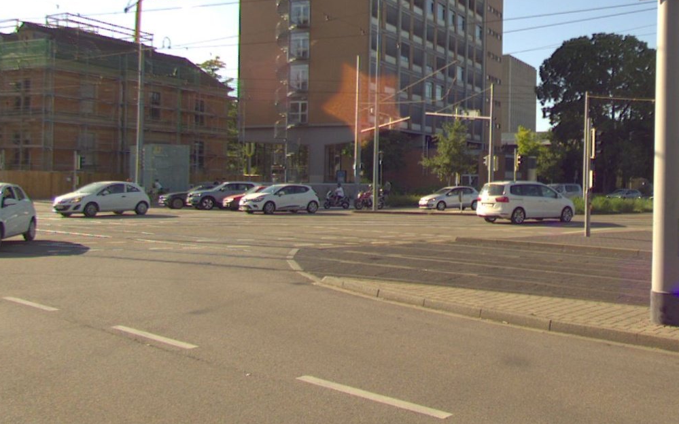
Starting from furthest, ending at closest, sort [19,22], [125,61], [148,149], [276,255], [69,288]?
[19,22] > [125,61] > [148,149] > [276,255] > [69,288]

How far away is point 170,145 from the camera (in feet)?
219

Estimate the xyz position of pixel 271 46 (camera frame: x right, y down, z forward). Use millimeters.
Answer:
(-7727, -18812, 80552)

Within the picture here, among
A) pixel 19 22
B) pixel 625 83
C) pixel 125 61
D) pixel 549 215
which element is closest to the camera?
pixel 549 215

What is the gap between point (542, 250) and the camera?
16.9 m

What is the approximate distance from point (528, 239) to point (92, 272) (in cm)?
1187

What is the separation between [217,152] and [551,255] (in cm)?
6048

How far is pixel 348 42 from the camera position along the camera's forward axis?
74.7 meters

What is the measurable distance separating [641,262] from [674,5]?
8.73m

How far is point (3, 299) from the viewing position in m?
9.76

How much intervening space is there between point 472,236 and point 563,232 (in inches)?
143

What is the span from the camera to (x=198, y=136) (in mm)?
69515

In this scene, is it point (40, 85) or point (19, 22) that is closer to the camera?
point (40, 85)

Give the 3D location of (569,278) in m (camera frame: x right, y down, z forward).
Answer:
(4.15, 1.18, 11.82)

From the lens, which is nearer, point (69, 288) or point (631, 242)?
point (69, 288)

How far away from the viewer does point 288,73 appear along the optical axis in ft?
260

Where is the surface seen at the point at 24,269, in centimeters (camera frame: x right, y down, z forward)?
(-554, 96, 1334)

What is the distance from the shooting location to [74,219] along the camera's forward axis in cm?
2959

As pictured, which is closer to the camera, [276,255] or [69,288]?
[69,288]

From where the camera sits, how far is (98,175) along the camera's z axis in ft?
188

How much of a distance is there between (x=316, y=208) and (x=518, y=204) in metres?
12.0

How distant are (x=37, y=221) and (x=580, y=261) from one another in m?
14.2

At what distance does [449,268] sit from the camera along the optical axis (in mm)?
13350
